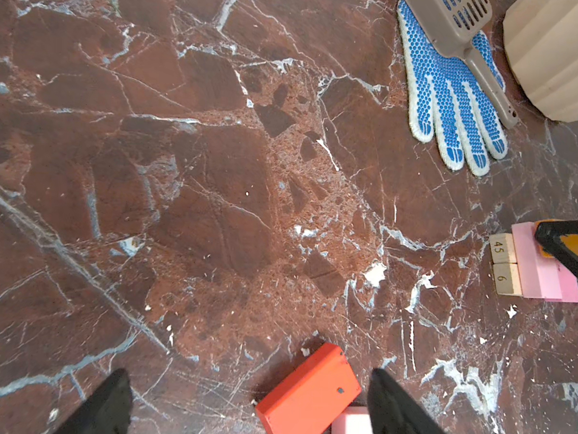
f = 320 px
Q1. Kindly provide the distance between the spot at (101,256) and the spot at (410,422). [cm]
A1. 15.3

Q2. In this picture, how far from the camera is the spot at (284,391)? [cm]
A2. 18.9

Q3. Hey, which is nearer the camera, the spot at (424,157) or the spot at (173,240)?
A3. spot at (173,240)

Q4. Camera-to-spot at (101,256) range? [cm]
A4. 16.1

